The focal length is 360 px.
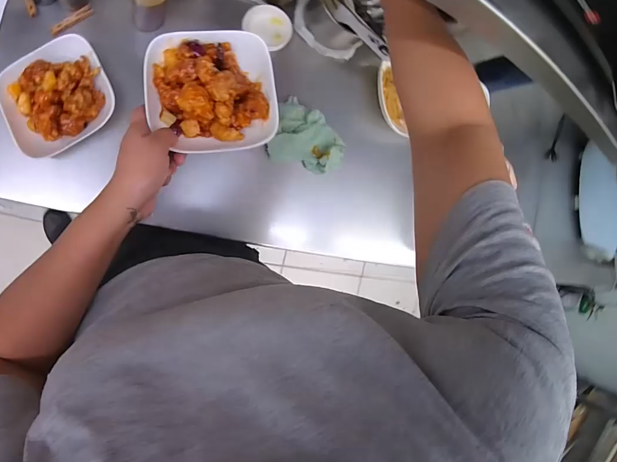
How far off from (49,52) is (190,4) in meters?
0.237

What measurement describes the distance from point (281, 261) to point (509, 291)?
1.279 m

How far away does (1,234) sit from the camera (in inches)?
38.80

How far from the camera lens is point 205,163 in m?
0.705

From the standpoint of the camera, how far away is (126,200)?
0.298 metres

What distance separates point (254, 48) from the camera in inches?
15.47

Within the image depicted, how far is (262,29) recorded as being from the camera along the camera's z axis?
48.1cm

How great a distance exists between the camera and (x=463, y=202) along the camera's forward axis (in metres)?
0.251

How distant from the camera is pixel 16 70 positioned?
0.326 meters

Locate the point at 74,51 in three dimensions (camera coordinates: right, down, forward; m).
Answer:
(-0.298, -0.239, 0.359)

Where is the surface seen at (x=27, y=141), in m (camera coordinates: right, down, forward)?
(-0.340, -0.109, 0.337)

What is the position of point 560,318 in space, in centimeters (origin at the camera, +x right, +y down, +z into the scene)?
(16.2, 5.5, 18.1)

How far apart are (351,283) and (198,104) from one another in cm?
143.2

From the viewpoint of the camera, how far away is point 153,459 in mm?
143

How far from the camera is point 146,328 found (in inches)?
8.17
